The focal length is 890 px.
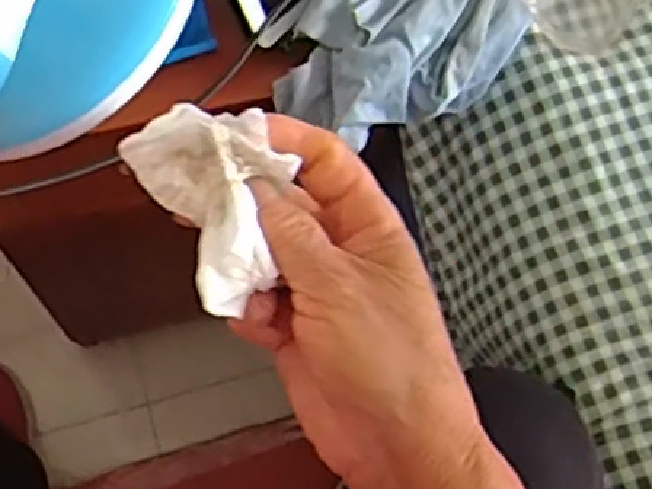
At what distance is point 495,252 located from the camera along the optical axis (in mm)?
637

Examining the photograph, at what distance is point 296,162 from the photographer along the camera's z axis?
1.080 feet

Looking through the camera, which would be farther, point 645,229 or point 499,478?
point 645,229

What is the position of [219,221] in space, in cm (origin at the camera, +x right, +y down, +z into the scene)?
(-3.9, -0.8, 32.2)

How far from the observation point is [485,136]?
0.64 m

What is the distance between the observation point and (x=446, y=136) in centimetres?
66.8

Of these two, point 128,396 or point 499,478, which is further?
point 128,396

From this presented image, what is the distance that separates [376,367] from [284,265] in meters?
0.05

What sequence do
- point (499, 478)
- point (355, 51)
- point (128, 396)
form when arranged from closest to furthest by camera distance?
point (499, 478), point (355, 51), point (128, 396)

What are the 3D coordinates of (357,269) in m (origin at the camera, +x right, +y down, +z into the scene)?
(0.011, 0.009, 0.312)

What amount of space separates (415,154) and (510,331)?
15.2 cm

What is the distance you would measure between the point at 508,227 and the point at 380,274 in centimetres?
33.2

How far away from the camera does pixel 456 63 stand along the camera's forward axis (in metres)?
0.59

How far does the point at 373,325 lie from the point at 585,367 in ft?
1.07

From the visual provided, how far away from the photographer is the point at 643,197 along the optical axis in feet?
2.00

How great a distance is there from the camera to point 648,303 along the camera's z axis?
1.933ft

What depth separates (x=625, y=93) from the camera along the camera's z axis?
63.4 cm

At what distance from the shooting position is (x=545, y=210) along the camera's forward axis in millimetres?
616

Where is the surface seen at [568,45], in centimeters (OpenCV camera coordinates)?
(17.2, -14.2, 64.8)

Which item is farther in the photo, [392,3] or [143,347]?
[143,347]

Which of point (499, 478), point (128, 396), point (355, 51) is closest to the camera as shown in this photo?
point (499, 478)

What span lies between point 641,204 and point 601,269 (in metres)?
0.05

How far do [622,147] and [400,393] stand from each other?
38.4 centimetres
